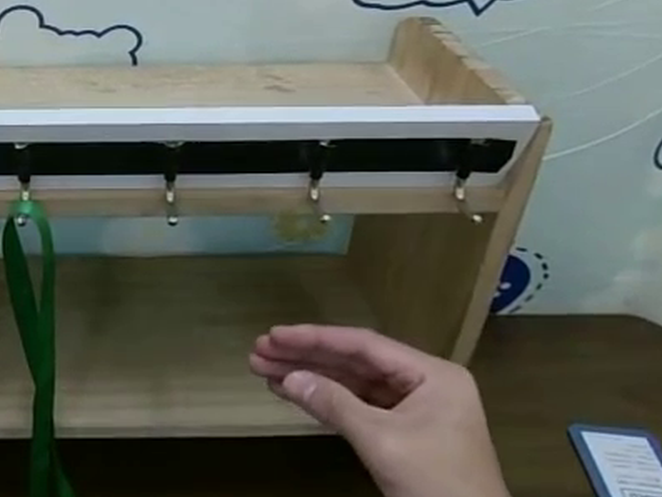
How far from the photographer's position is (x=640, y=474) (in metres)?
0.766

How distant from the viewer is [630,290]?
93.5 cm

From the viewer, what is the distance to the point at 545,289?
89.7 centimetres

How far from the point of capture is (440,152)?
480mm

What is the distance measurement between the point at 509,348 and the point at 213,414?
0.448m

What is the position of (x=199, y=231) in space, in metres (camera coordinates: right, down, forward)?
(-0.118, -0.015, 0.736)

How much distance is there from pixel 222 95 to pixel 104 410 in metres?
0.265

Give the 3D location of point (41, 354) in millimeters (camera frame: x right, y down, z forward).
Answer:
(-169, 74, 458)

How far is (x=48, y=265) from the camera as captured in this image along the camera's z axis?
16.62 inches

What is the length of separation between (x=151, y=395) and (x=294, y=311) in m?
0.166

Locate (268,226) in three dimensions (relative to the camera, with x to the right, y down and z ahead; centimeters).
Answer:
(-5.7, -2.2, 75.9)

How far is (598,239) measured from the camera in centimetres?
86.6

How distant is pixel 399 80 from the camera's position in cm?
60.6

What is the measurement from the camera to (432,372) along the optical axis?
1.387ft

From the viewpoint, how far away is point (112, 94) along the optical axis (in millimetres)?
534
